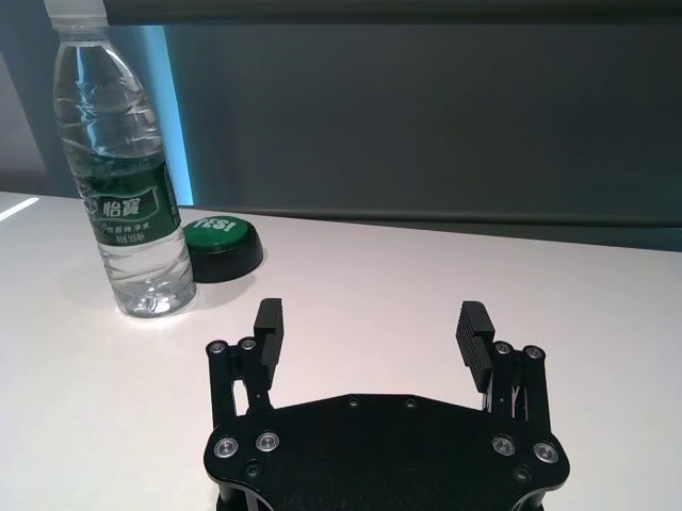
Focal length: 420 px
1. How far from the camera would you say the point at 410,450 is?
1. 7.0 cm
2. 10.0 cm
2.
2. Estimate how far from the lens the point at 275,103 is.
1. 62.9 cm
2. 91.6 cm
2.
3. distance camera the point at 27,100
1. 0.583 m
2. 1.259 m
1.
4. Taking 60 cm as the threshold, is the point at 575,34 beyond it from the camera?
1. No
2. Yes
2.
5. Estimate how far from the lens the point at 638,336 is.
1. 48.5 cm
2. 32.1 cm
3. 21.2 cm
2.
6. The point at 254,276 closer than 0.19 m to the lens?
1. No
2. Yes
1.
